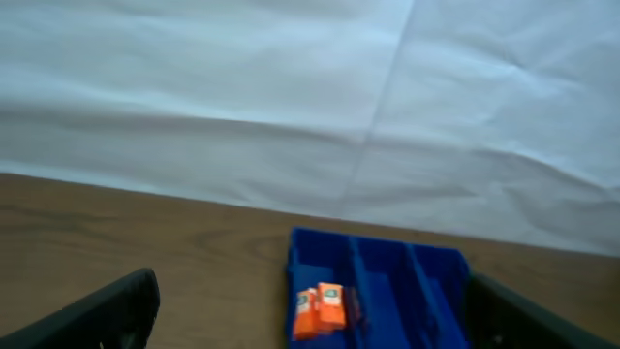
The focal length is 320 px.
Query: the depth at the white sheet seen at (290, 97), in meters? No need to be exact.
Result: 0.53
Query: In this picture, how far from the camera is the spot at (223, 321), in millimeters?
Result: 437
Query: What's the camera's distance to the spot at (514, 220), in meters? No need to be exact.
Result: 0.72
